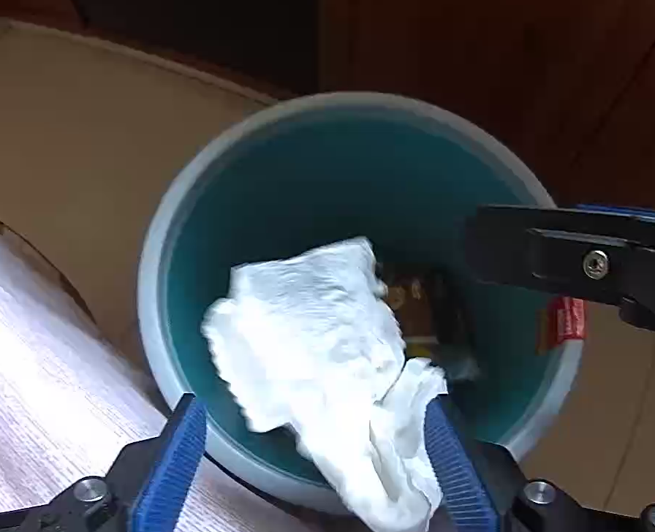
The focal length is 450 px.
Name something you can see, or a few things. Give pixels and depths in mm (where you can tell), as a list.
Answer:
- teal bin (179,257): 227 mm
- crumpled white paper towel (325,359)

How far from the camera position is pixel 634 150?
421 millimetres

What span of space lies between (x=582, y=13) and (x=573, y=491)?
0.629m

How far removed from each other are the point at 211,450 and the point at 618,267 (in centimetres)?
16.5

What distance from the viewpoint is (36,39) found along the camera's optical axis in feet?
2.991

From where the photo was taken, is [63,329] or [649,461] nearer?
[63,329]

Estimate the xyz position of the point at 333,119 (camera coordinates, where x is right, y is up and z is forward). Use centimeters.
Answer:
(0.4, 8.8, 26.0)

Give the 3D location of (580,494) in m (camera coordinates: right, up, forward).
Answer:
(0.390, -0.338, 0.539)

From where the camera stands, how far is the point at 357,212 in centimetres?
33.5

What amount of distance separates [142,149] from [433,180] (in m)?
0.639

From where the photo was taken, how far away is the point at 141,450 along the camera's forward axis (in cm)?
8.8

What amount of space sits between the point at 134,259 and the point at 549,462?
0.711 m

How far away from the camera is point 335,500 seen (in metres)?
0.167

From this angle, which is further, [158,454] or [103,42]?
[103,42]

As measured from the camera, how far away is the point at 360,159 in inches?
11.42

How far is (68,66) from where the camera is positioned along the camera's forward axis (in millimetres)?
856

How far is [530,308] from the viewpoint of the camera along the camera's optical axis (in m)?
0.257
